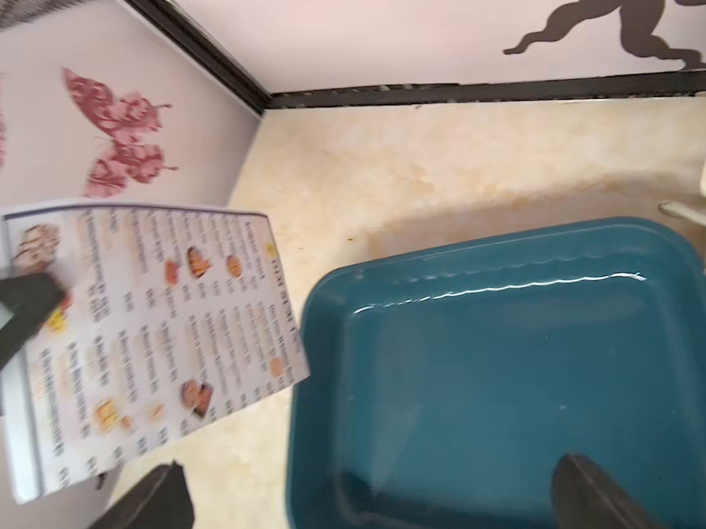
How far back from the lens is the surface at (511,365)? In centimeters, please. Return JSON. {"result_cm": 39.3}
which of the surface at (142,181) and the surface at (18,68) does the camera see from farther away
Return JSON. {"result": "surface at (142,181)"}
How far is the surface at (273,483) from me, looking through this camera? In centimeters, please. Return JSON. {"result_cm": 50.2}
